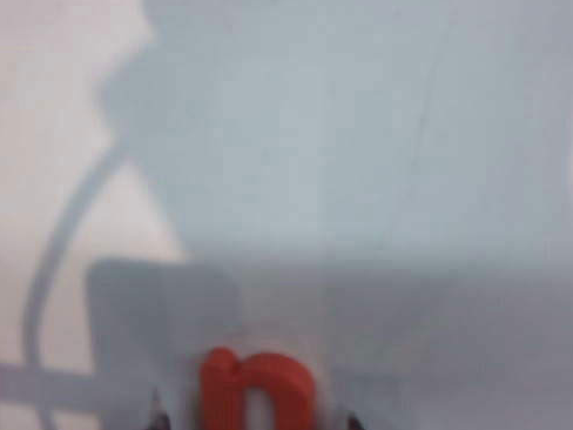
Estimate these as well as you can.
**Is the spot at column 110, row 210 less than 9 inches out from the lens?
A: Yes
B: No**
A

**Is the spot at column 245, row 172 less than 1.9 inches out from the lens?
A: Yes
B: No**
B

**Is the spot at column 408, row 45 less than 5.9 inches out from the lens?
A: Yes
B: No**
A

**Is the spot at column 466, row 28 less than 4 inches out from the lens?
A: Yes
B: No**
A

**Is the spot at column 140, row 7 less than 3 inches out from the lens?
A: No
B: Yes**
A

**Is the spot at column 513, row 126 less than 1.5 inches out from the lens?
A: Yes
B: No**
B

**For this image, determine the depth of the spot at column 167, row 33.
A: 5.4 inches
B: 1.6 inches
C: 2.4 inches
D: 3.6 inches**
D

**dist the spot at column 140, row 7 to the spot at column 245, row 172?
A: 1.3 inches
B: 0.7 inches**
A

